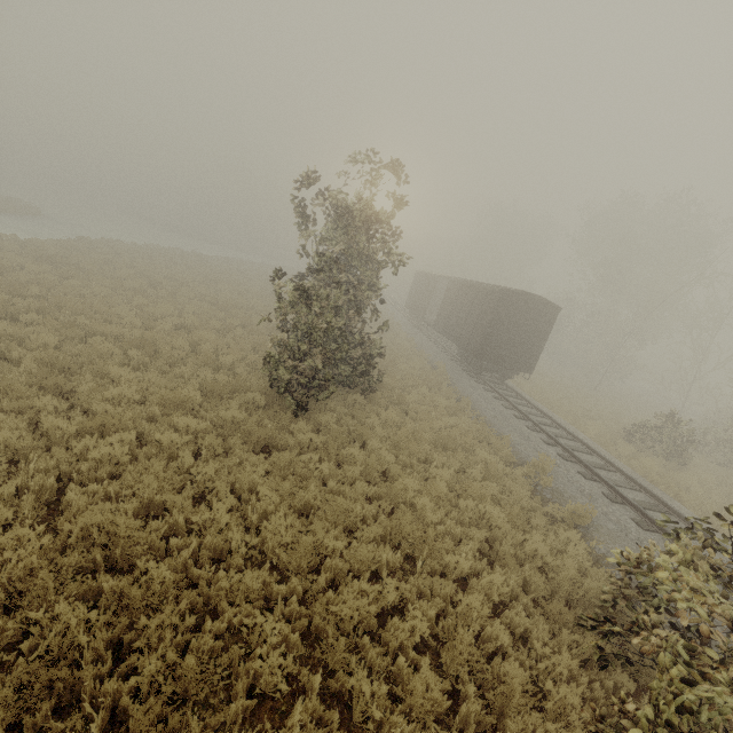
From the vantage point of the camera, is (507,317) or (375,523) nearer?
(375,523)

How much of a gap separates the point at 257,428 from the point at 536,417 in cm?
1247

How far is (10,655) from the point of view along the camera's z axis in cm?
372

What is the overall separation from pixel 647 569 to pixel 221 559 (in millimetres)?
5910

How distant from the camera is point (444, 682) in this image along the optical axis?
4484 millimetres

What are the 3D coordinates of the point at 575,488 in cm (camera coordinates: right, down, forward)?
(596, 348, 1045)

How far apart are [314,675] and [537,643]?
3518 mm

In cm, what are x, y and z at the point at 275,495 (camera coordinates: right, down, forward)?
(-163, 230, 655)

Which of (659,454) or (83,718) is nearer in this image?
(83,718)

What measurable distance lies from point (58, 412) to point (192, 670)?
21.2 feet

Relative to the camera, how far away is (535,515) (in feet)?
28.5

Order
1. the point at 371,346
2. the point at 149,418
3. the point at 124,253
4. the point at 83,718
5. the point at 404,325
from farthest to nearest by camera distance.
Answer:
the point at 404,325 → the point at 124,253 → the point at 371,346 → the point at 149,418 → the point at 83,718

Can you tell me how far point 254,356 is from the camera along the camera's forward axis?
1302cm

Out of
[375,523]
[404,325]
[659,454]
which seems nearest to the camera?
[375,523]

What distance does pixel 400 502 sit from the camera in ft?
25.8

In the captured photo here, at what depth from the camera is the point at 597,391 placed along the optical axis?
29.1m

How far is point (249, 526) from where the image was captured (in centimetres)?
628

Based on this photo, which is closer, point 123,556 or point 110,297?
point 123,556

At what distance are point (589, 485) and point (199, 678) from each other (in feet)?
34.9

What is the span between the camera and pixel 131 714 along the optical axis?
3.46m

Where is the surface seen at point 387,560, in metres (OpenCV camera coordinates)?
(0.36, 3.29, 6.21)
